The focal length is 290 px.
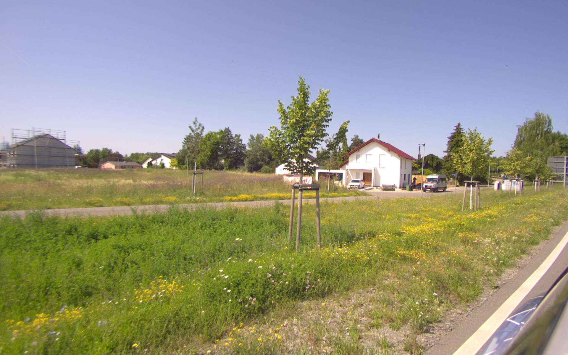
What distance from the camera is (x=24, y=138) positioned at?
7155 centimetres

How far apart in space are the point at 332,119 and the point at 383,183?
154 feet

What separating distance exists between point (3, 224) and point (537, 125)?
288 ft

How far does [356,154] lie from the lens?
53021mm

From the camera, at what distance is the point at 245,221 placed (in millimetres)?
10109

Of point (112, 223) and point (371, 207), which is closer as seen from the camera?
point (112, 223)

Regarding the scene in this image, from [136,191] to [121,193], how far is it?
846 mm

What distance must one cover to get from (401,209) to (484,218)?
251 inches

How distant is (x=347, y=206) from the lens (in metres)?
17.5

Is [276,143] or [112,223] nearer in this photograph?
[276,143]

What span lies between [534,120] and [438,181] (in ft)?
139

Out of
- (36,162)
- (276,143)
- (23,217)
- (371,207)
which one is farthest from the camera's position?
(36,162)

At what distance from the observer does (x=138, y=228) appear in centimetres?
873

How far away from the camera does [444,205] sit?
61.7 ft

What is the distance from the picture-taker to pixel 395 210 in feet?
51.7

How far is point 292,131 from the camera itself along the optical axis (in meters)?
6.52

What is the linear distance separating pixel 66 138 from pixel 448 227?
85.7m

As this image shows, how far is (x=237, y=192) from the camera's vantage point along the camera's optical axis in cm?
2163

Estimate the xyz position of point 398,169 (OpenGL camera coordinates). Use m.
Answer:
(19.65, 0.80, -49.00)

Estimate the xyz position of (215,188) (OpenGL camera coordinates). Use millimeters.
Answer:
(-5339, -1143, -24301)

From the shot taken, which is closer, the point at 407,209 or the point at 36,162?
the point at 407,209

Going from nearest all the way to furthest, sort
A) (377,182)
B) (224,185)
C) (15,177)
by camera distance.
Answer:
(224,185) → (15,177) → (377,182)

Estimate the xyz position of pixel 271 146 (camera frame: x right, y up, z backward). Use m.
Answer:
(-0.22, 0.64, -7.01)
